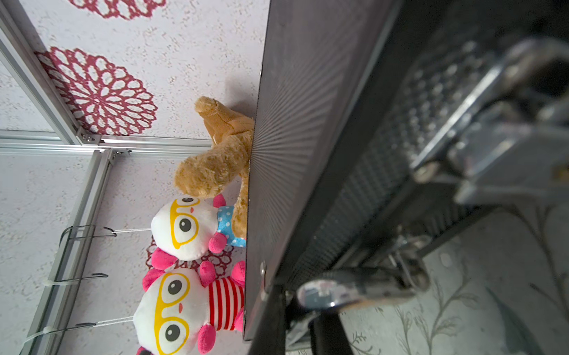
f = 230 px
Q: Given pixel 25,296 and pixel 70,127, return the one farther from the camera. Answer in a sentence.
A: Given pixel 25,296 and pixel 70,127, the farther one from the lens is pixel 70,127.
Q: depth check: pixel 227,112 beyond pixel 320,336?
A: Yes
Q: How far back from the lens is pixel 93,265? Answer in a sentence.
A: The estimated depth of pixel 93,265 from the camera is 18.4 in.
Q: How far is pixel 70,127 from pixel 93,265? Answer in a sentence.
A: Measured in 3D, the distance from pixel 70,127 to pixel 93,265 is 10.5 in.
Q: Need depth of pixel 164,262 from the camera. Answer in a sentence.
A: Along the camera's viewing axis, pixel 164,262 is 16.7 in out.
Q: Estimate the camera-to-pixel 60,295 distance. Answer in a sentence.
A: From the viewpoint of this photo, pixel 60,295 is 16.3 in away.
